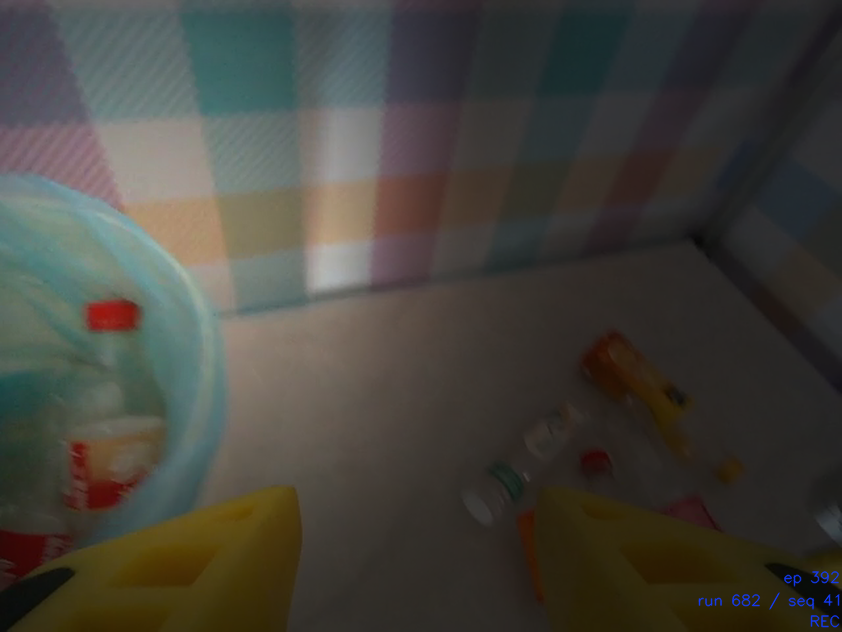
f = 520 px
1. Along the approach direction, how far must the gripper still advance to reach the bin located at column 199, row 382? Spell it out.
One hundred thirty-seven millimetres
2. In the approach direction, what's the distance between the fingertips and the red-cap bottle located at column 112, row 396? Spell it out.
Two hundred twenty millimetres
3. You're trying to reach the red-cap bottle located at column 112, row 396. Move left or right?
Left
